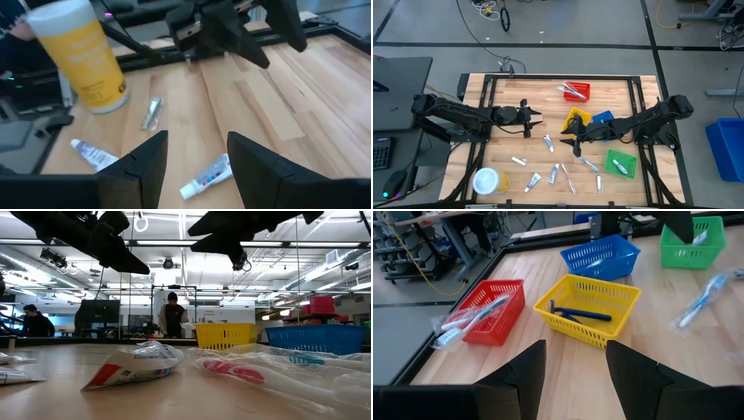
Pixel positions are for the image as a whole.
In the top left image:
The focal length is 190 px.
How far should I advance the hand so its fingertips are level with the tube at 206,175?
11.7 cm
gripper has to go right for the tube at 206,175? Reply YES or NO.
YES
